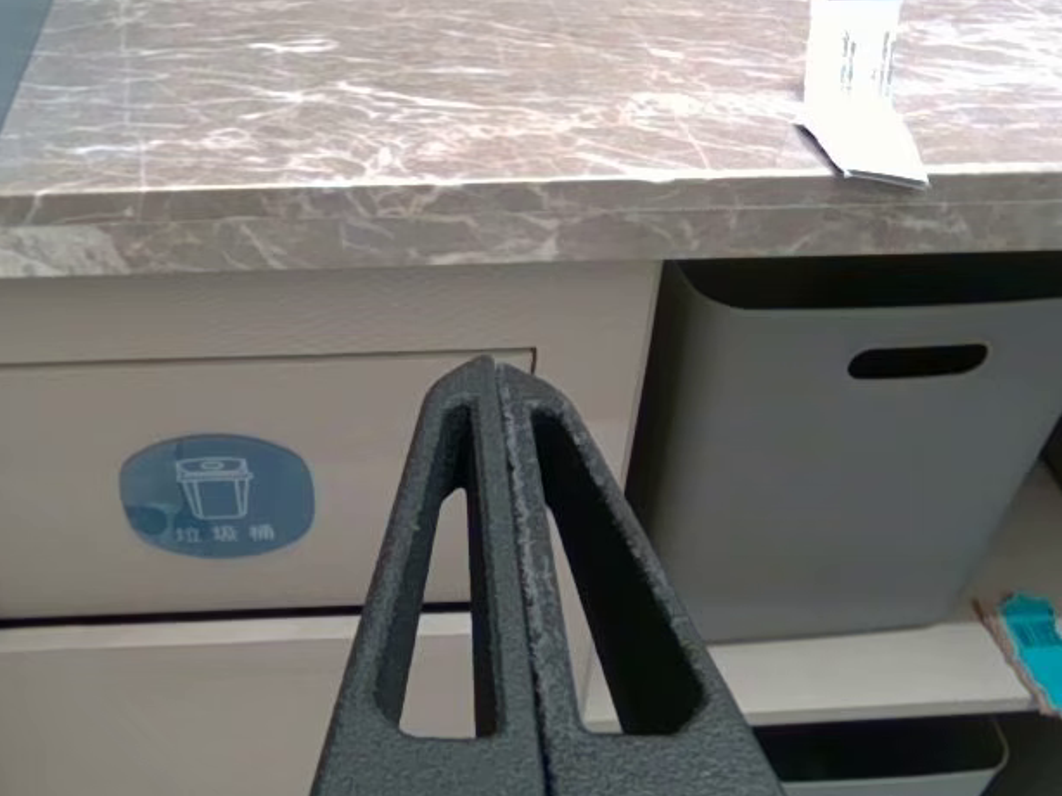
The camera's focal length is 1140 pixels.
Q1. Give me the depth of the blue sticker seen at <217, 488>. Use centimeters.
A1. 59.6 cm.

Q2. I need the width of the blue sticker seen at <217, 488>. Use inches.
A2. 4.0 in.

